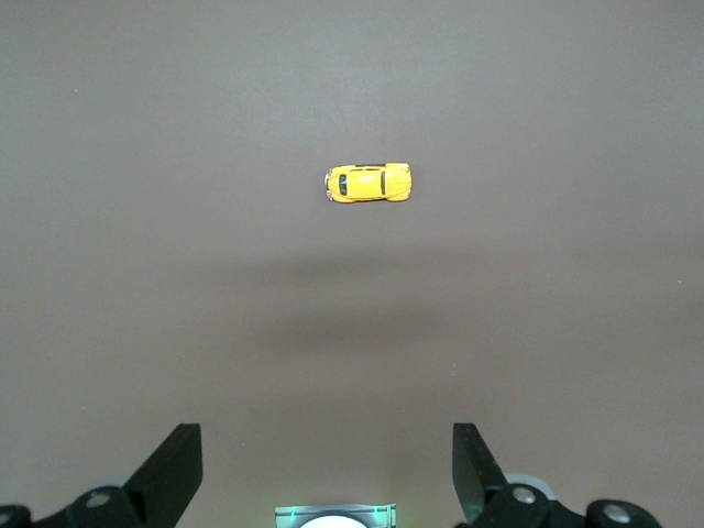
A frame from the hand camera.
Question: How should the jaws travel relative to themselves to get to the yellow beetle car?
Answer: 2.8 cm to the right, then 13.7 cm up, then 37.5 cm forward

